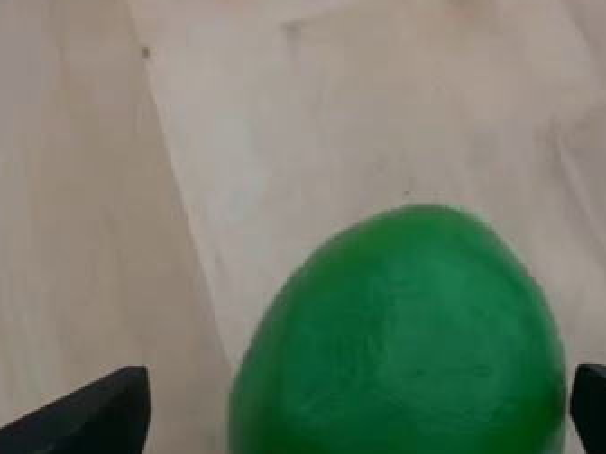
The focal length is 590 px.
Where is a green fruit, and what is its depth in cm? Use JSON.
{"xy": [399, 400], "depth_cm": 10.4}
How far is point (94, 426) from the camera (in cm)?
8.5
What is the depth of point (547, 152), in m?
0.179
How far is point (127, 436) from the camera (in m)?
0.097
